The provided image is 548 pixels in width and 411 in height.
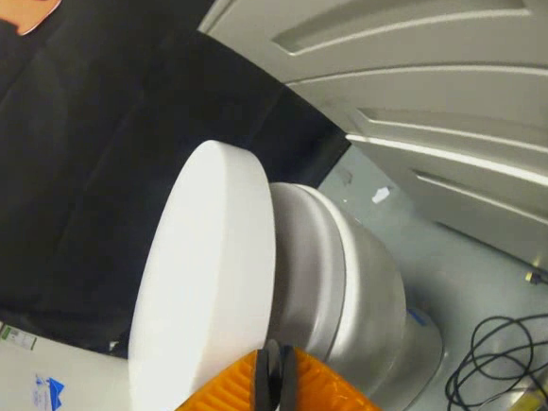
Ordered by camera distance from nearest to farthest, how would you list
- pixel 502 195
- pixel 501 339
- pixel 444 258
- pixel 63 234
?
pixel 502 195 < pixel 501 339 < pixel 444 258 < pixel 63 234

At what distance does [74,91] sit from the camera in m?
0.730

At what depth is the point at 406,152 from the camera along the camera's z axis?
0.340 meters

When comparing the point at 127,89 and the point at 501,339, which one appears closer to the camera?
the point at 501,339

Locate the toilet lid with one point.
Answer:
(203, 284)

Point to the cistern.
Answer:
[38,402]

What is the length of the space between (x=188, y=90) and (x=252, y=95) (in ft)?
0.743

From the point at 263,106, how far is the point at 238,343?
40.23 inches

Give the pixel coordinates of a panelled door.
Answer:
(463, 86)

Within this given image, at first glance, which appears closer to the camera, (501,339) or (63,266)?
(501,339)

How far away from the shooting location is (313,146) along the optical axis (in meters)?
1.191

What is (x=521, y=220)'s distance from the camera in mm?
258

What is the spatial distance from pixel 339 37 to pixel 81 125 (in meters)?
0.891

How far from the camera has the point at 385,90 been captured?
246 millimetres

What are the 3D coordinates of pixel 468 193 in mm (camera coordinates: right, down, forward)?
(237, -21, 317)

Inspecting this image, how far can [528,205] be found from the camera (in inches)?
8.80

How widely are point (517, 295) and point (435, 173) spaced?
0.290 meters

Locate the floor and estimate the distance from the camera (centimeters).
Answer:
(463,275), 46.7 centimeters

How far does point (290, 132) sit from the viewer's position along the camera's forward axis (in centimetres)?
112.5

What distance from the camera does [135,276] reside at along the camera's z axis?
109.6 centimetres

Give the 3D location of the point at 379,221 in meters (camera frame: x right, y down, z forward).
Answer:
(0.264, 0.044, 0.731)
